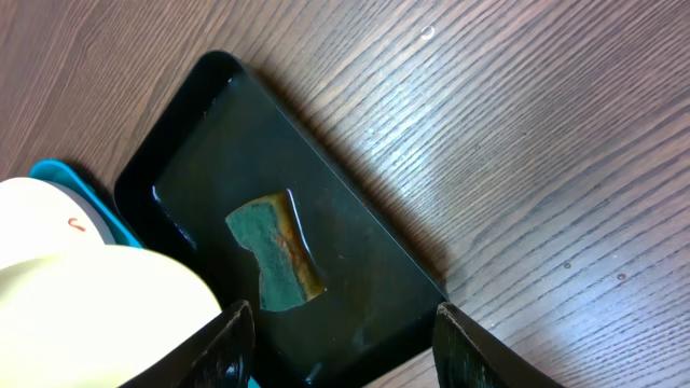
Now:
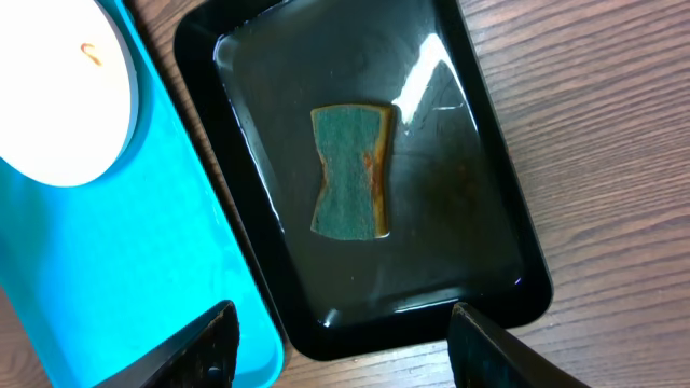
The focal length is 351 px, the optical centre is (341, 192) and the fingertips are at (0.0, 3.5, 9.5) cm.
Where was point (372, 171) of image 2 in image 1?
[287, 247]
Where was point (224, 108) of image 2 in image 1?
[172, 233]
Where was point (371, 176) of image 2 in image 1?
[288, 251]
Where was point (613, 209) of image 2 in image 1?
[493, 208]
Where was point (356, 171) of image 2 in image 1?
[272, 252]
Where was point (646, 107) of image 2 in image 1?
[473, 118]
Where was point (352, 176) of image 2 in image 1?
[270, 257]
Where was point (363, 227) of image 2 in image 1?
[297, 294]
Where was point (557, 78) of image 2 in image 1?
[395, 120]
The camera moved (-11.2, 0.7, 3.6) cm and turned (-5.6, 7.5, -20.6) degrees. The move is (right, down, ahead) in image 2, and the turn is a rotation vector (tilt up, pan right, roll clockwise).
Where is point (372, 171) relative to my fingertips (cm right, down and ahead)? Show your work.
In image 1: (287, 247)
Lens distortion: small
Without the rotation = (287, 247) rotated by (5.6, -7.5, 20.6) degrees = (230, 183)
Disparity in x = 230 - 372 = -142 px
Pixels from centre = 230 - 341 = -111 px
Depth = (focal length * move right - pixels from centre * move ahead) / disparity = (351 * (-11.2) - (-111) * 3.6) / (-142) = (-3931.2 - (-399.6)) / (-142) = -3531.6 / (-142) = 24.9 cm
Right of the camera = (x - centre x) * depth / focal length = (372 - 341) * 24.9 / 351 = 2.2 cm
Down from the camera = (y - centre y) * depth / focal length = (171 - 192) * 24.9 / 351 = -1.5 cm
Offset = (right, down, depth) - fingertips = (2.2, -1.5, 24.9) - (0.0, 3.5, 9.5) = (2.2, -5.0, 15.4) cm
Between the fingers? no
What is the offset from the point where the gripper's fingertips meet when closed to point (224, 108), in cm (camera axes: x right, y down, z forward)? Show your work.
In image 1: (172, 233)
Lens distortion: small
Without the rotation = (172, 233) rotated by (5.6, -7.5, 20.6) degrees = (114, 126)
Disparity in x = 114 - 224 = -110 px
Pixels from centre = 114 - 341 = -227 px
Depth = (focal length * move right - pixels from centre * move ahead) / disparity = (351 * (-11.2) - (-227) * 3.6) / (-110) = (-3931.2 - (-817.2)) / (-110) = -3114 / (-110) = 28.3 cm
Right of the camera = (x - centre x) * depth / focal length = (224 - 341) * 28.3 / 351 = -9.4 cm
Down from the camera = (y - centre y) * depth / focal length = (108 - 192) * 28.3 / 351 = -6.8 cm
Offset = (right, down, depth) - fingertips = (-9.4, -6.8, 28.3) - (0.0, 3.5, 9.5) = (-9.4, -10.3, 18.8) cm
Between the fingers? no
